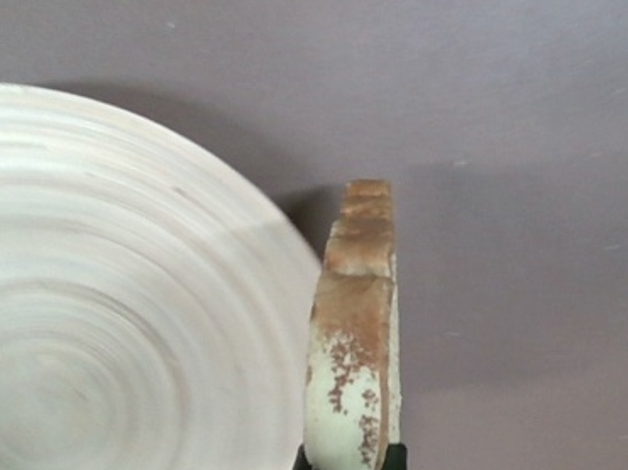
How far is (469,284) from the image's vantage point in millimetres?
329

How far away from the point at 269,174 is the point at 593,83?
166 millimetres

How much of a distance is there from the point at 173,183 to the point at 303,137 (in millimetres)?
66

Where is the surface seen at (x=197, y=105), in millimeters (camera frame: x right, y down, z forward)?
(-52, -59, 308)

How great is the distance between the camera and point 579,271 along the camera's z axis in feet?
1.08

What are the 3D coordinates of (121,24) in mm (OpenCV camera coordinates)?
(-84, -93, 301)

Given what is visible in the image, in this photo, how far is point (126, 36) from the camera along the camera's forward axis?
30.2 centimetres

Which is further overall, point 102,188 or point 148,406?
point 148,406

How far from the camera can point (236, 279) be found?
0.972 ft

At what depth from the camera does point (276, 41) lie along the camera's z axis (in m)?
0.30

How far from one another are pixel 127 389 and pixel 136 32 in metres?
0.16

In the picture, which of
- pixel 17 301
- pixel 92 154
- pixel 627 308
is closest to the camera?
pixel 92 154

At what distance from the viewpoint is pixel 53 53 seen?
0.30 meters

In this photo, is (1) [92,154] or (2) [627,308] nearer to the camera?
(1) [92,154]

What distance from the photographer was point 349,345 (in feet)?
0.46

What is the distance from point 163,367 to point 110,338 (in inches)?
1.06

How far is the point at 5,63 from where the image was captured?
30.2 cm

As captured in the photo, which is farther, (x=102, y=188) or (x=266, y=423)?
(x=266, y=423)

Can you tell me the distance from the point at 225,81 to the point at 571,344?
0.22m

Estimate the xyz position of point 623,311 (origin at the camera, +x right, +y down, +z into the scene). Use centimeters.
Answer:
(16.7, 4.1, 33.5)

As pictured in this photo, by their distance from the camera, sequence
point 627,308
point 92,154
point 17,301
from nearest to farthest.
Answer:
point 92,154
point 17,301
point 627,308

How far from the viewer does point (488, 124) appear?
31.4cm

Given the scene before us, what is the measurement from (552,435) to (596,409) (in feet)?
0.09
